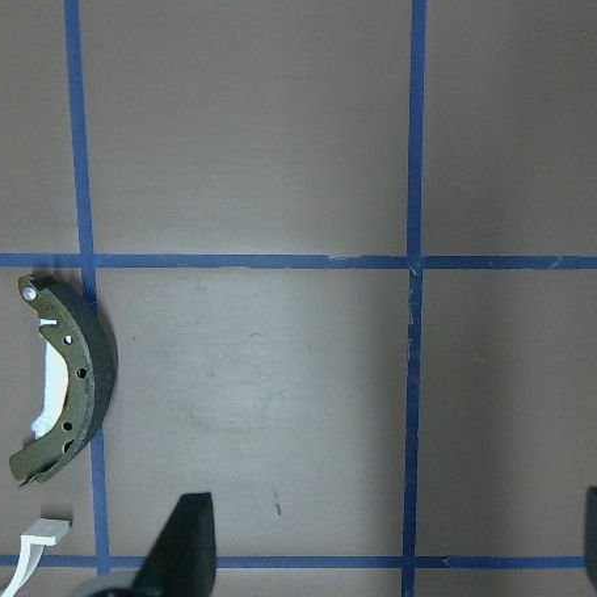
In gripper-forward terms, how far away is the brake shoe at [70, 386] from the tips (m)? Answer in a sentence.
To be level with the brake shoe at [70, 386], the gripper must still advance 0.27 m.
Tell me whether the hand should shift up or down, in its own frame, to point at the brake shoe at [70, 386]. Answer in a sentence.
In the end effector's frame, the vertical direction toward the brake shoe at [70, 386] is down.
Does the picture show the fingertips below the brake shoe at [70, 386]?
Yes.
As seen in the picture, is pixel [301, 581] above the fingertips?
No.
